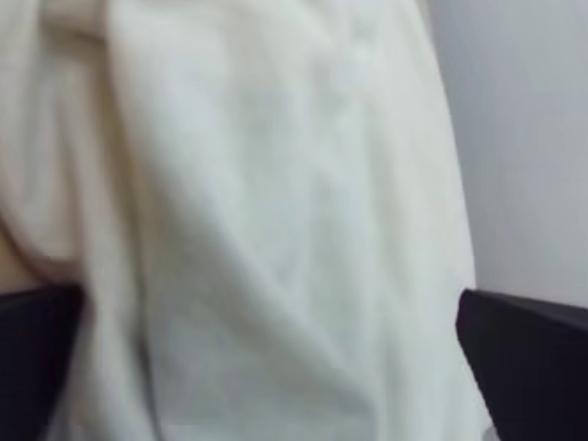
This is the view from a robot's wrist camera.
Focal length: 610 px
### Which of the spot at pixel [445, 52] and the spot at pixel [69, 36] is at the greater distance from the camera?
The spot at pixel [445, 52]

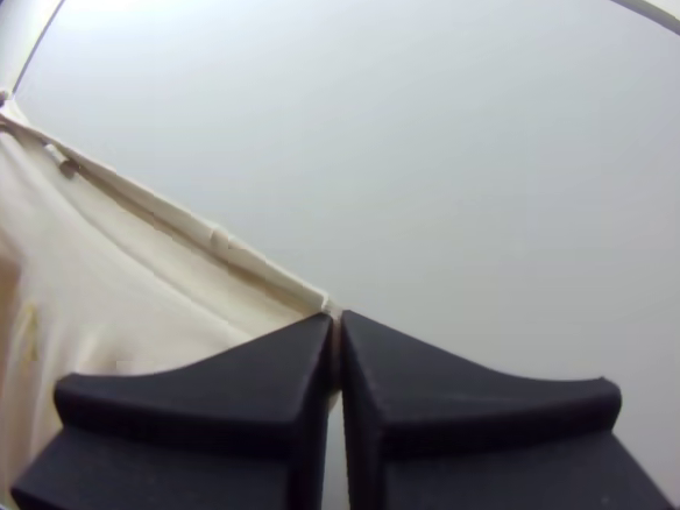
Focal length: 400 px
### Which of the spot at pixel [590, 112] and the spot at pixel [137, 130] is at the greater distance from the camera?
The spot at pixel [137, 130]

